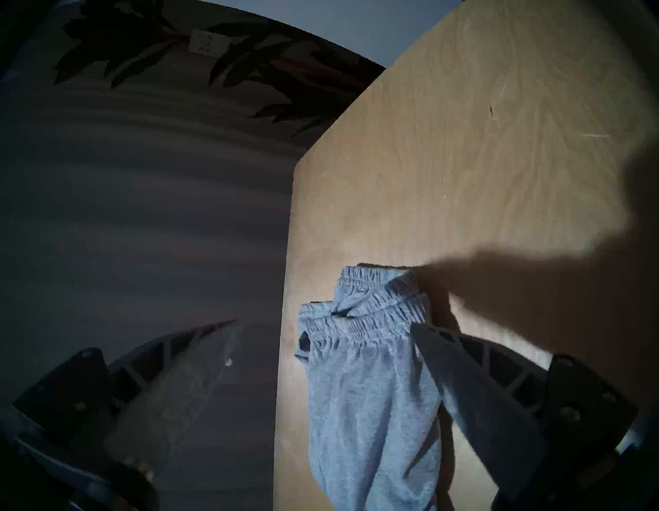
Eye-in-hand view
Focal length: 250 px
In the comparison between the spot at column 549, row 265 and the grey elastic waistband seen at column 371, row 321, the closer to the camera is the spot at column 549, row 265.
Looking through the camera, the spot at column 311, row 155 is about 435 mm away.
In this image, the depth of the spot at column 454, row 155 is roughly 169 mm.
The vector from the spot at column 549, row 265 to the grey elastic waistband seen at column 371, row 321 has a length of 109 mm.
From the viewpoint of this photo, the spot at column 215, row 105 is 926 mm away.
